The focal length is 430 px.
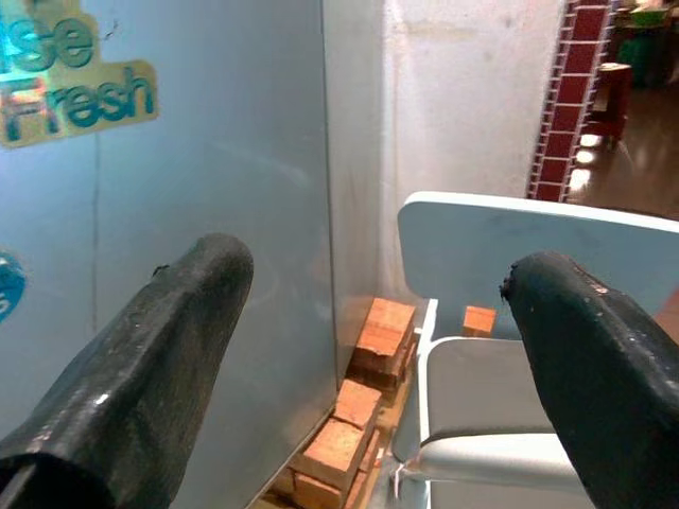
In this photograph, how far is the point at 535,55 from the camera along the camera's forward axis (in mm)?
780

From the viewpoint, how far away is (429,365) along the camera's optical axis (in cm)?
61.4

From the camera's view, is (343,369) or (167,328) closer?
(167,328)

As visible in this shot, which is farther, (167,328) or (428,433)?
(428,433)

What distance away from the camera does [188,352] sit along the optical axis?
2.74 inches

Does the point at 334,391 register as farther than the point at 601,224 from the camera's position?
Yes

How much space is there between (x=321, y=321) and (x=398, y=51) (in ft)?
1.865

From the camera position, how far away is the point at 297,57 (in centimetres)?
50.4

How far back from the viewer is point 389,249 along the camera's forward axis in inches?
41.52

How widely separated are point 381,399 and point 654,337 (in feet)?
2.700

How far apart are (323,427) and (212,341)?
2.460 feet

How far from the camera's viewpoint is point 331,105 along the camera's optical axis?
594 millimetres

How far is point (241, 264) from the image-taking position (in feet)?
0.306

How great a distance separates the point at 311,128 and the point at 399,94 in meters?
0.417

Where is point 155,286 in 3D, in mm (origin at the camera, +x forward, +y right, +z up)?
(75, -32, -6)

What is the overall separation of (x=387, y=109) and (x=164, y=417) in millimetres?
924

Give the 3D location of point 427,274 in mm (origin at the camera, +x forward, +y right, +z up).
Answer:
(648, 134, -37)

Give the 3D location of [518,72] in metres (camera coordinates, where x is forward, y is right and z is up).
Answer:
(0.804, 0.341, 0.336)

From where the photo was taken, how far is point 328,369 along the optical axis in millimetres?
744

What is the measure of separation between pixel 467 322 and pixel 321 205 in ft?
0.994

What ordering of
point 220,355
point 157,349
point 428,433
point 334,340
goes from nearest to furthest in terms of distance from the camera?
point 157,349, point 220,355, point 428,433, point 334,340

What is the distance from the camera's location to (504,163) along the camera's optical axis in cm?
88.3

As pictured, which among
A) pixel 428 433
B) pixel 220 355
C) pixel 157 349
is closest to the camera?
pixel 157 349
